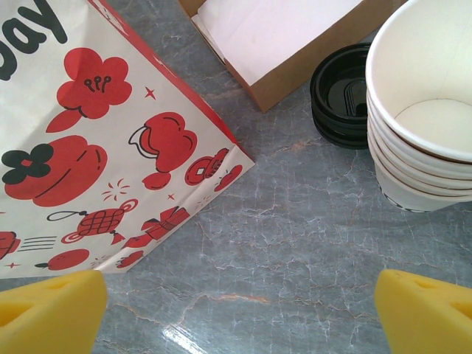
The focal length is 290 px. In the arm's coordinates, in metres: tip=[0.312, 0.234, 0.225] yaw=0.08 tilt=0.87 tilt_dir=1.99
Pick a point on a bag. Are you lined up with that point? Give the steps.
Bag: at (115, 153)
Spot straight below the gripper: (320, 281)
Offset right in the image ~ -0.109 m
Offset up in the image ~ 0.083 m
Image right, in the arm's axes = (cos(yaw), sin(yaw)) = (cos(0.08), sin(0.08)) = (0.997, 0.080)
Image up, in the arm's axes = (-sin(yaw), cos(yaw)) = (-0.080, 0.997)
Move = offset right * image right + offset up * image up = -0.109 * (0.997, 0.080) + 0.083 * (-0.080, 0.997) = (-0.115, 0.074) m
New position = tip + move = (0.312, 0.234) + (-0.115, 0.074) = (0.197, 0.308) m
Length of the move = sqrt((-0.115)**2 + 0.074**2) = 0.137 m
Lined up (within 0.02 m)? 0.137 >= 0.02, so no
